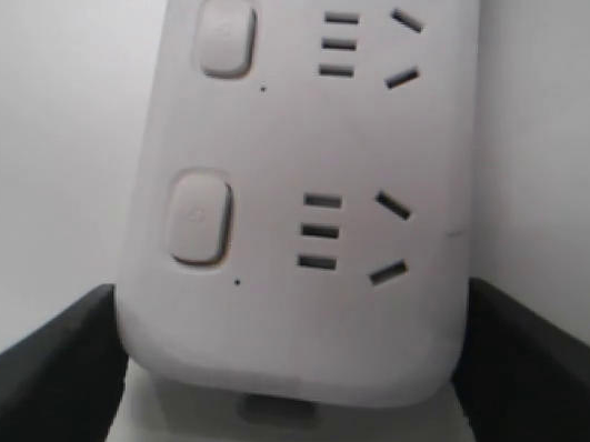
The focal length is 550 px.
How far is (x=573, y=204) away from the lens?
0.142 metres

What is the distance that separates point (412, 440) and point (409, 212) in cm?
5.6

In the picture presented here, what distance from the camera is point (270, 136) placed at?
0.378 ft

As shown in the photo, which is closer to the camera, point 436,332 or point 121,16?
point 436,332

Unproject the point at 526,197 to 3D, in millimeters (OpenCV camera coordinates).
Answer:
(59, -6, 142)

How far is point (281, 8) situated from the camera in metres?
0.122

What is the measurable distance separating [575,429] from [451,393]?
0.131 ft

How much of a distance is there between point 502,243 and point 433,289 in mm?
42

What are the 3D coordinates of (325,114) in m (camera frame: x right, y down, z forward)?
(0.006, -0.023, 0.115)

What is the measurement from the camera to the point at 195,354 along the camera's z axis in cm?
10.7

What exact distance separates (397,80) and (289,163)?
30mm

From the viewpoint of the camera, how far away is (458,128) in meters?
0.114

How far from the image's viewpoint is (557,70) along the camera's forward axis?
0.149 m

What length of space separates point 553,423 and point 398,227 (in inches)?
1.93

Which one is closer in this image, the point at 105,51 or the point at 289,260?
the point at 289,260

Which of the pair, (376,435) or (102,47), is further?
(102,47)

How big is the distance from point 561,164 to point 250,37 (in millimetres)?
86

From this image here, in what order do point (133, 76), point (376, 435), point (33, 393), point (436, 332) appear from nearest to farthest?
point (33, 393) < point (436, 332) < point (376, 435) < point (133, 76)

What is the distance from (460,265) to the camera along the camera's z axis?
109 millimetres

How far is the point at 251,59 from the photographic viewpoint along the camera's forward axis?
0.120 m

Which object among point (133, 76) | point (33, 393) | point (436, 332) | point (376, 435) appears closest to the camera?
point (33, 393)

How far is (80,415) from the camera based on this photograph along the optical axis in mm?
79

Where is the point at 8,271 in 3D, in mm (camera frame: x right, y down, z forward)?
(-75, 13, 143)
